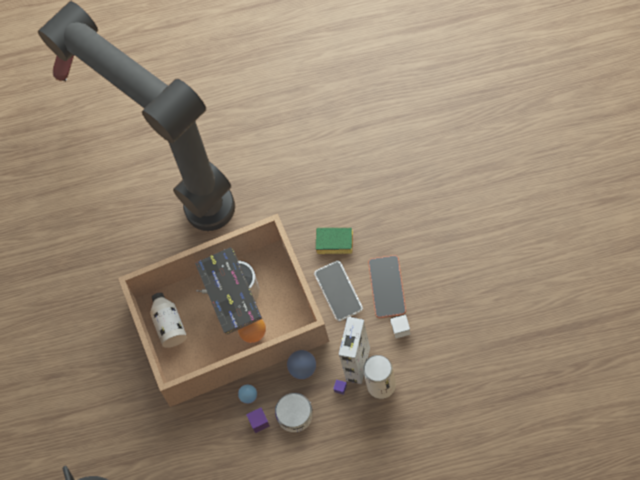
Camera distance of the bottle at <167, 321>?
Its depth is about 3.83 m.
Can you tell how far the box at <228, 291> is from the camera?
The depth is 3.77 m.
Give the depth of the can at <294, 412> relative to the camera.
Estimated at 3.74 m.
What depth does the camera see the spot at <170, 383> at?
Looks like 3.71 m.
